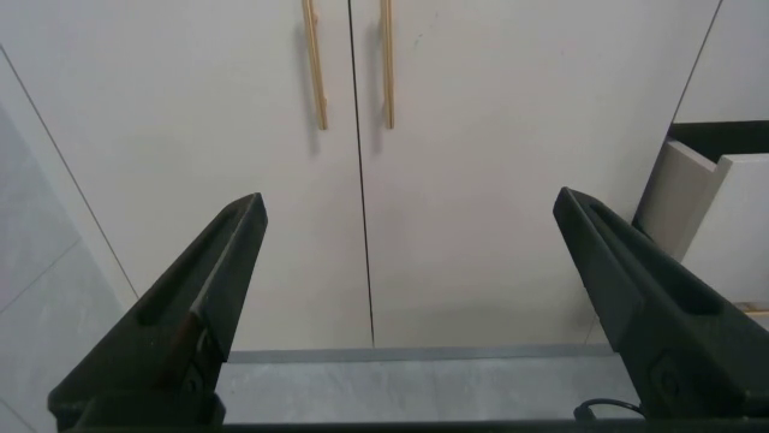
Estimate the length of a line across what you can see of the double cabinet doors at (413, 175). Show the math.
Real size ≈ 75.0 cm
Edge pixels: (72, 175), (648, 175)
Apparent size = 648 − 72 = 576 px
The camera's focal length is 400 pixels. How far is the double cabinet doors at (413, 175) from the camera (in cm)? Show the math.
Depth = focal length × real size / apparent size = 400 × 75.0 / 576 = 52.1 cm
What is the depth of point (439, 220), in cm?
54.8
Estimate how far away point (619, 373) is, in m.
0.771
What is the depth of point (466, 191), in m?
0.522
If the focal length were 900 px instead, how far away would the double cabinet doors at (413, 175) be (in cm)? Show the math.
Depth = focal length × real size / apparent size = 900 × 75.0 / 576 = 117.2 cm
